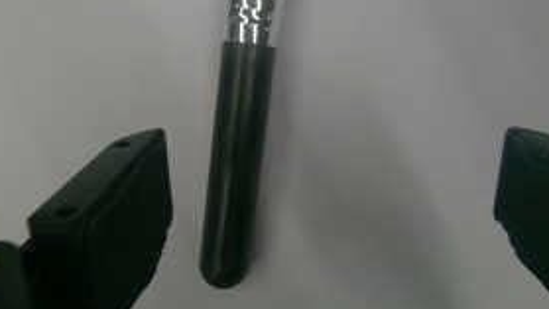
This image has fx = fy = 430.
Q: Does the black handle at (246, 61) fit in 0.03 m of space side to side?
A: Yes
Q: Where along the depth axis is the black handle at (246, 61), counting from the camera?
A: 13.1 cm, roughly.
